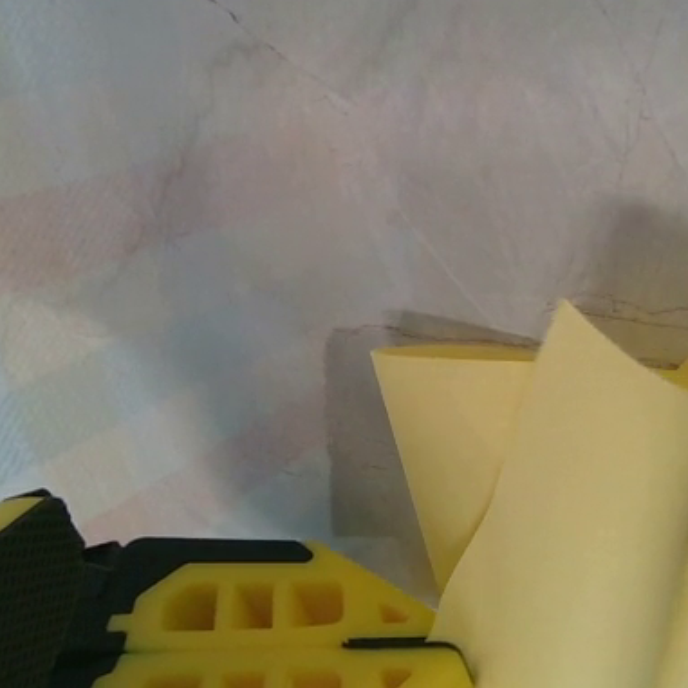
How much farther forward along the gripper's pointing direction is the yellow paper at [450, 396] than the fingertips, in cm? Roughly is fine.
~3 centimeters
